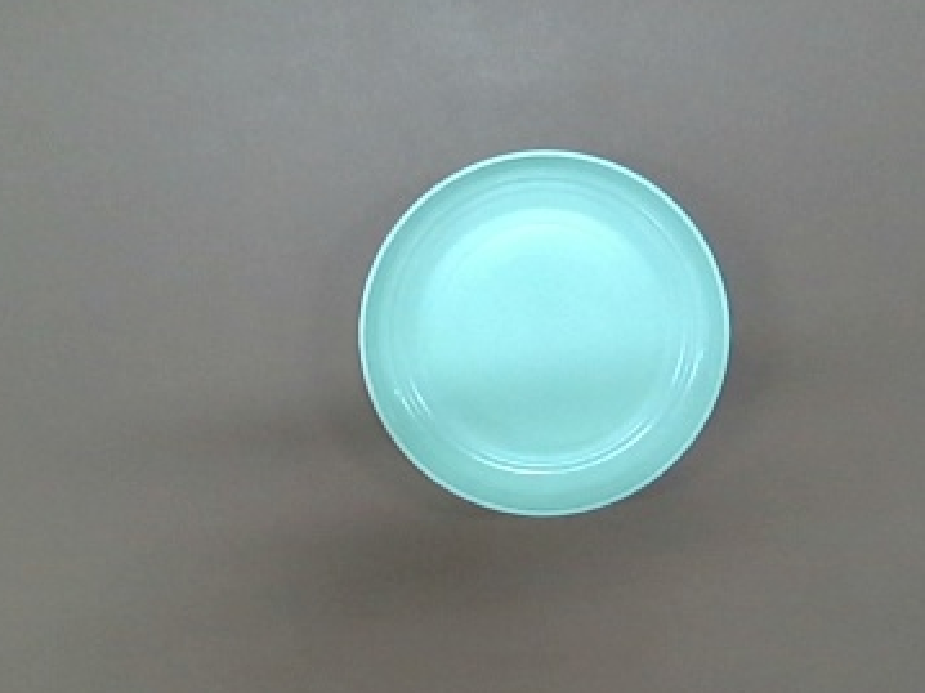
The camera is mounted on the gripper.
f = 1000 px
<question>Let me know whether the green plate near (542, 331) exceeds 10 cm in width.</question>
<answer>Yes.</answer>
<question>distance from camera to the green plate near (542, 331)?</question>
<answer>Approximately 552 mm.</answer>
